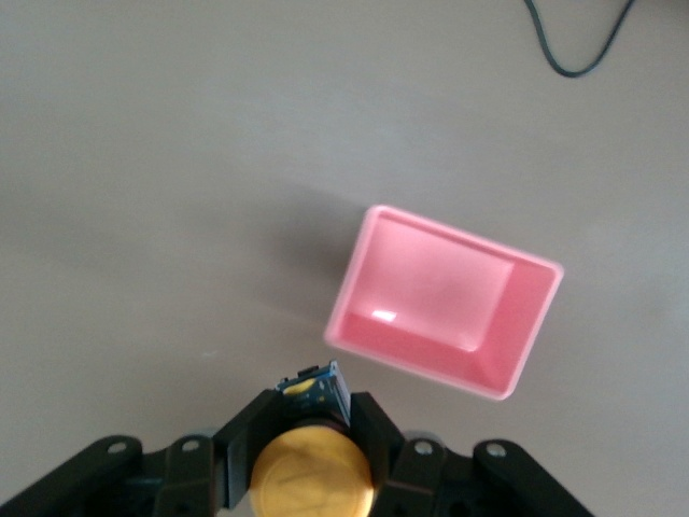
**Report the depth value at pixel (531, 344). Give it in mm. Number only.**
307

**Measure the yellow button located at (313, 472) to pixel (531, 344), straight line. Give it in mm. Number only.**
232

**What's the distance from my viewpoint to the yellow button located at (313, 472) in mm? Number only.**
127

